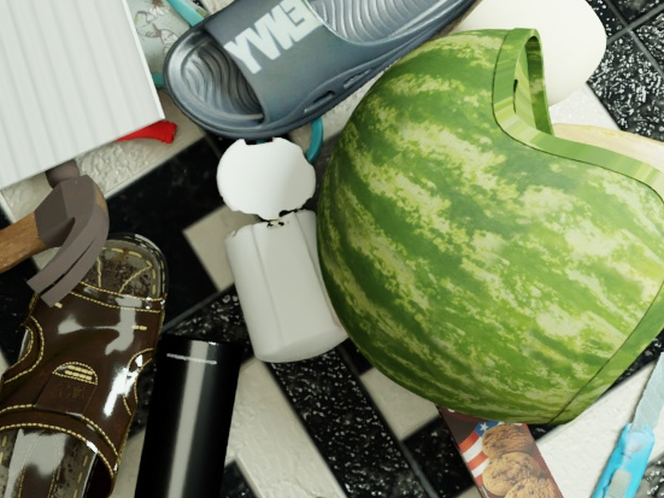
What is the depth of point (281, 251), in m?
0.78
